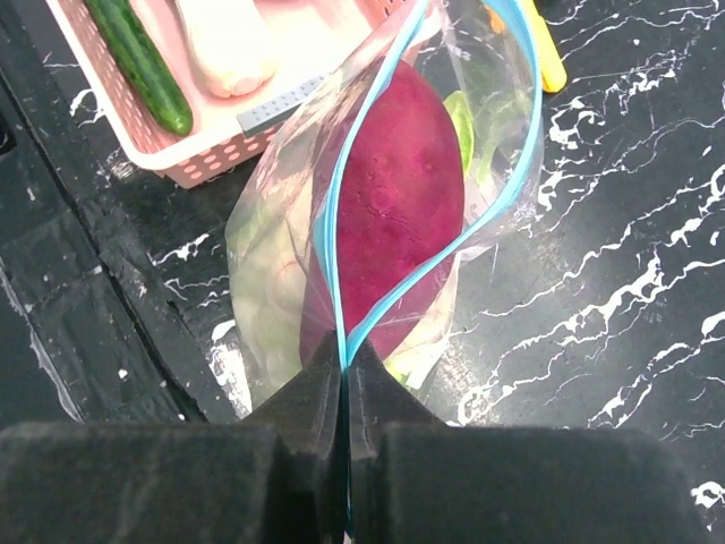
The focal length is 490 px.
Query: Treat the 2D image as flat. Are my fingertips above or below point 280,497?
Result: Above.
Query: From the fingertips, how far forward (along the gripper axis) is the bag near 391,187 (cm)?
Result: 2.2 cm.
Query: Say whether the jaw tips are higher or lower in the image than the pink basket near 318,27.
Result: Lower.
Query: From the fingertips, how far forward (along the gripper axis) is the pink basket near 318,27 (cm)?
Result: 30.6 cm.
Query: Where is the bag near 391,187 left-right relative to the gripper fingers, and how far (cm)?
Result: 1.3 cm to the right.
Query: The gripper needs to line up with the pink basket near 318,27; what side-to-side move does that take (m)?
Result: 0.019 m to the left.
